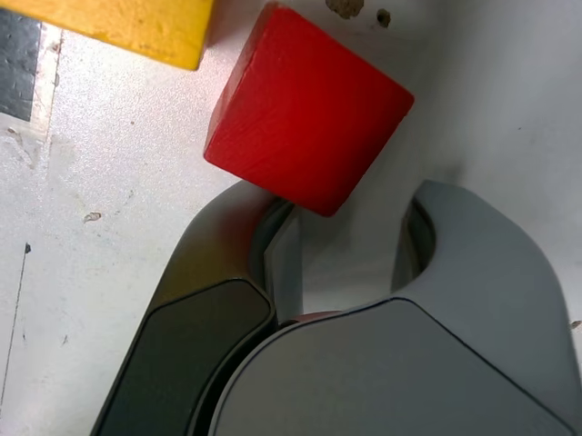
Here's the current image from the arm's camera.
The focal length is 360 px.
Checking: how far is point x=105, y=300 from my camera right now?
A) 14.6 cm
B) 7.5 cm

A) 14.6 cm

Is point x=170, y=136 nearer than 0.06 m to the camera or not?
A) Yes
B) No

B) No

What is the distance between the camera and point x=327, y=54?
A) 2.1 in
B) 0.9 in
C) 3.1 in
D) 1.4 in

C) 3.1 in

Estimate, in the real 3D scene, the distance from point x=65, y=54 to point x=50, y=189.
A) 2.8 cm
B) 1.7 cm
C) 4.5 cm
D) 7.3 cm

C) 4.5 cm

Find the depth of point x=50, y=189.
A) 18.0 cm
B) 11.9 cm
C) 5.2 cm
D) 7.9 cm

B) 11.9 cm

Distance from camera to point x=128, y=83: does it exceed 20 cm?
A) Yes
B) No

B) No

